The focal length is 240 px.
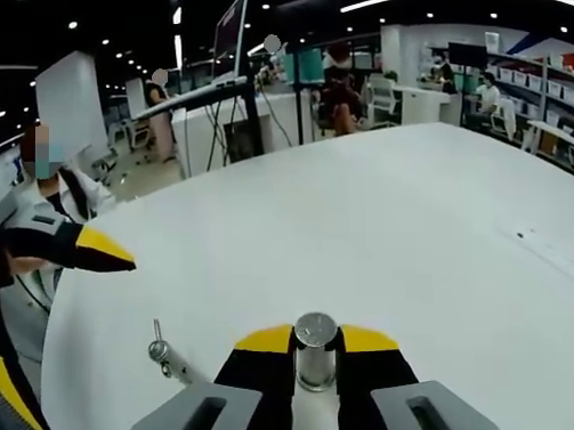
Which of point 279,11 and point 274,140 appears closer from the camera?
point 279,11

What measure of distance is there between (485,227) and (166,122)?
346.9 cm

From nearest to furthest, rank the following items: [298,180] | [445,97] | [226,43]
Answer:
[298,180], [226,43], [445,97]

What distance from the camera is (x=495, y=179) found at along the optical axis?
334 millimetres

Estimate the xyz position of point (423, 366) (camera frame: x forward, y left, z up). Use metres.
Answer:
(0.122, -0.092, -0.104)

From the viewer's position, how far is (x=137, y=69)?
363.9cm

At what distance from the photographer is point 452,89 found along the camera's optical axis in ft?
9.76

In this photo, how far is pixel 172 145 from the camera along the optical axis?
305.4cm

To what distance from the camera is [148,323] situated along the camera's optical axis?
0.588ft

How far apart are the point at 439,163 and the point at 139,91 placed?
17.901 feet

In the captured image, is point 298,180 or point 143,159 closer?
point 298,180

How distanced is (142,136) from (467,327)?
4.25 meters

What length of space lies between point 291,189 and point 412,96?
328.6cm

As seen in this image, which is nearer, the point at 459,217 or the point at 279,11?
the point at 459,217

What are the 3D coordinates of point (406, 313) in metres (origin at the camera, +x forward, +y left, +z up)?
(0.163, -0.093, -0.078)

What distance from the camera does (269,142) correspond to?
2.01m

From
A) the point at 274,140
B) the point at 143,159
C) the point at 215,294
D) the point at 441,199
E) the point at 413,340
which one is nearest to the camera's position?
the point at 413,340

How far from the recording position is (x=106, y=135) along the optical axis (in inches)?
127.32

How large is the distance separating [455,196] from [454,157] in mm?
203

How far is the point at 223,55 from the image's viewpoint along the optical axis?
21.90 inches

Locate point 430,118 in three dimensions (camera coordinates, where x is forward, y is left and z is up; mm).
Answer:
(2720, -1953, 1357)

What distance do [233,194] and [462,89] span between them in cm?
394.1

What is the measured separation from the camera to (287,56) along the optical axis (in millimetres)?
1519
